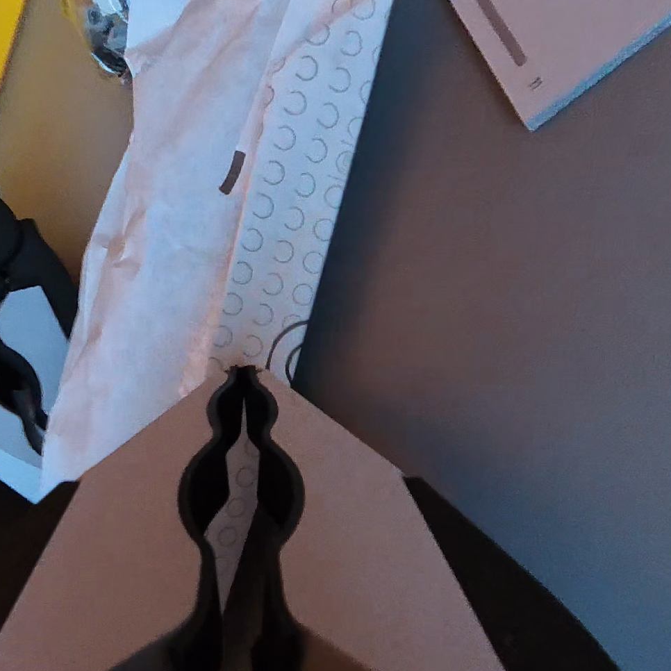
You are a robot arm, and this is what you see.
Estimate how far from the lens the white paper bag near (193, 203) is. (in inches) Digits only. 6.7
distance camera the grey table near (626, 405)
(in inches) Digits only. 4.7
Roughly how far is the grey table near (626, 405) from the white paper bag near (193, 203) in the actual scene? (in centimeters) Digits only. 12.3
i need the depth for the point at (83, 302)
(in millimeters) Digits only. 192
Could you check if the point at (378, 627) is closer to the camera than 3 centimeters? nope
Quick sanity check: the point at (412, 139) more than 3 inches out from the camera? yep
